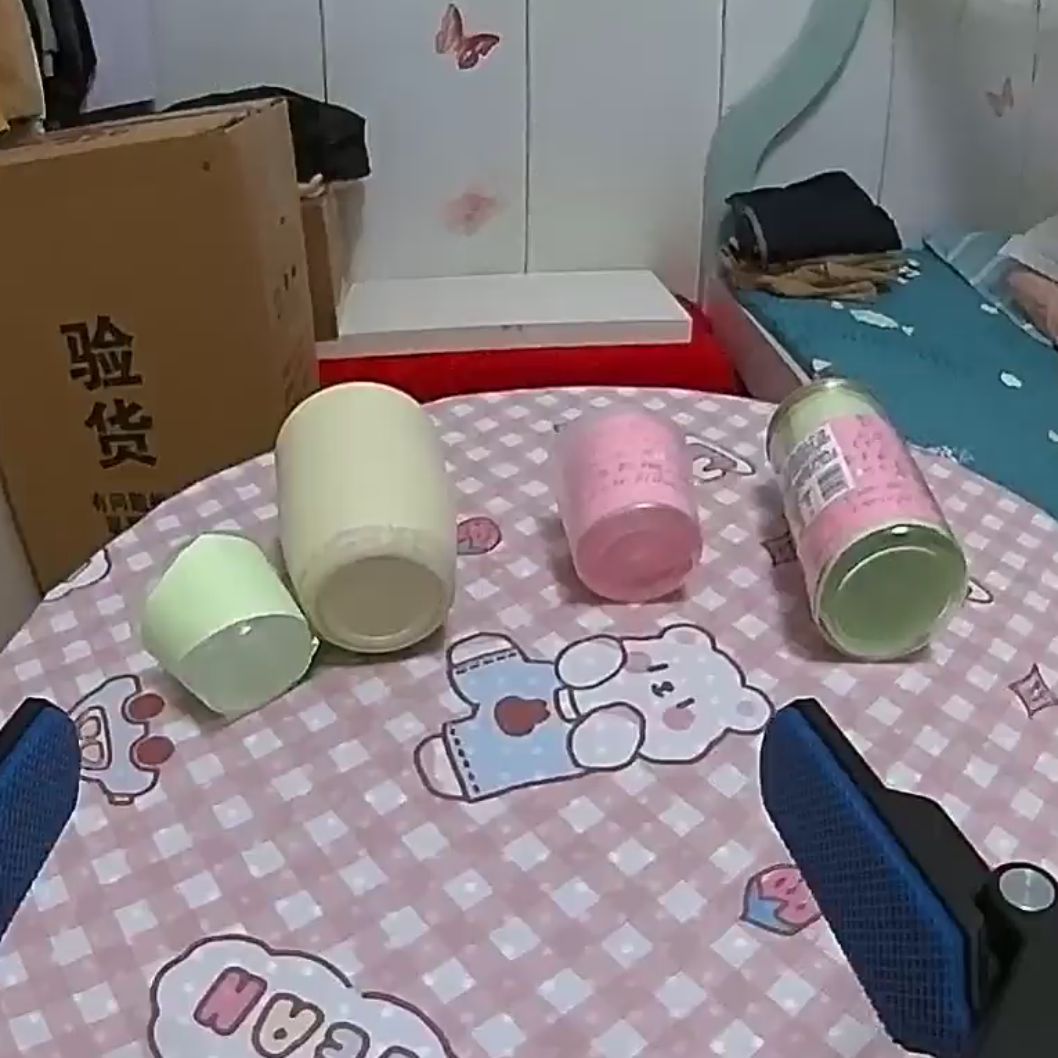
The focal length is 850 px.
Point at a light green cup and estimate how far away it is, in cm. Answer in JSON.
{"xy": [226, 629], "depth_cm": 29.8}
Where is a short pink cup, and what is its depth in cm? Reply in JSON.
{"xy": [625, 461], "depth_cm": 36.1}
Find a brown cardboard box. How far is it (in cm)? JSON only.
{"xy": [126, 274], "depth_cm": 100.9}
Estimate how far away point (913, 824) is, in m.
0.074
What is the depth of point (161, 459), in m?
1.149
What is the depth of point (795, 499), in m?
0.354
